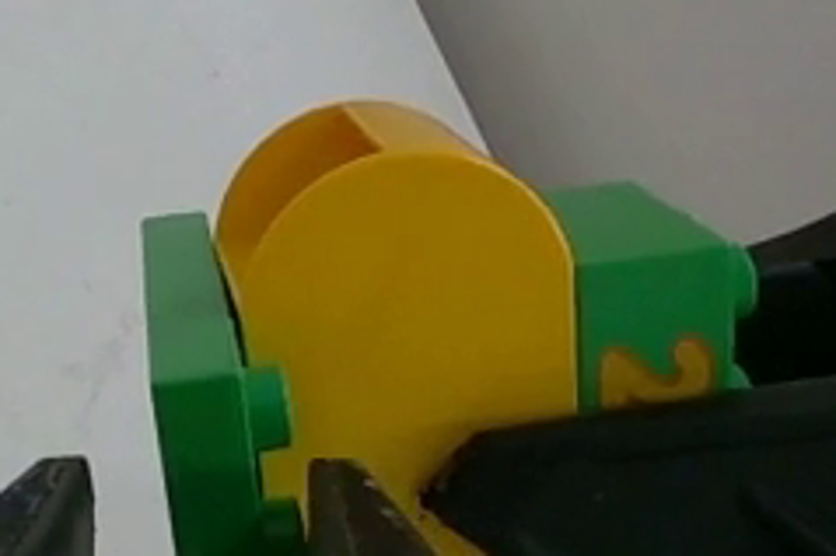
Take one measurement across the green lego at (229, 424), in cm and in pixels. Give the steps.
Actual size ~ 1.4 cm
Edge pixels: (160, 434), (288, 416)
Size in pixels = sqrt((288 - 160)**2 + (434 - 416)**2) = 129 px
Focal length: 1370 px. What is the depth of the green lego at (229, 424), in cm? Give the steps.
Distance = focal length * actual size / size in pixels = 1370 * 1.4 / 129 = 14.9 cm
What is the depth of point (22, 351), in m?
0.404
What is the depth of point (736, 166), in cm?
64.5
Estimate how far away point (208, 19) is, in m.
0.527
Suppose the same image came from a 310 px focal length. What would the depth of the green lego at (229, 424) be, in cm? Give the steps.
Distance = focal length * actual size / size in pixels = 310 * 1.4 / 129 = 3.4 cm
